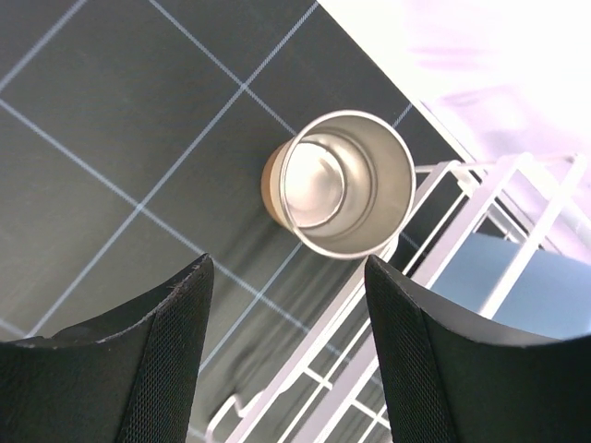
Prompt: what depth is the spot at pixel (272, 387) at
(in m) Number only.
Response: 0.225

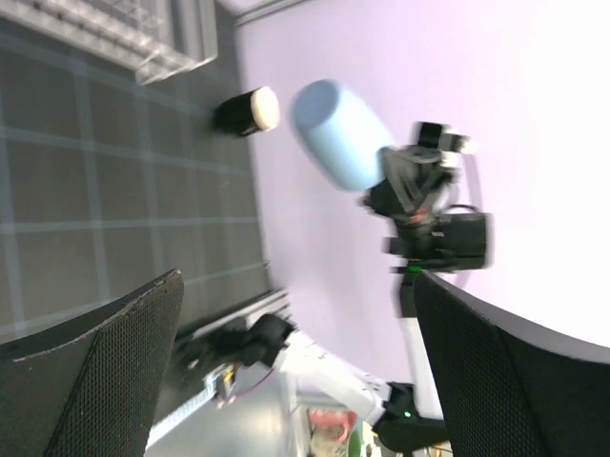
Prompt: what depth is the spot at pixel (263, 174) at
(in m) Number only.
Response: 0.983

